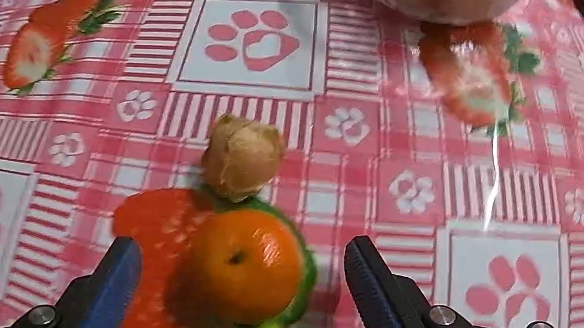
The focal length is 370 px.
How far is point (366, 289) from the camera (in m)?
0.09
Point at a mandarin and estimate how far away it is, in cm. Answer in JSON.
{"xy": [245, 266], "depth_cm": 10.5}
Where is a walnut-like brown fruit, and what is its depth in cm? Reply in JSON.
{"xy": [244, 159], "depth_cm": 12.9}
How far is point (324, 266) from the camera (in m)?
0.13
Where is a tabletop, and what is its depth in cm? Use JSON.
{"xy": [256, 48], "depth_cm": 18.0}
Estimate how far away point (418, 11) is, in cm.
16.7
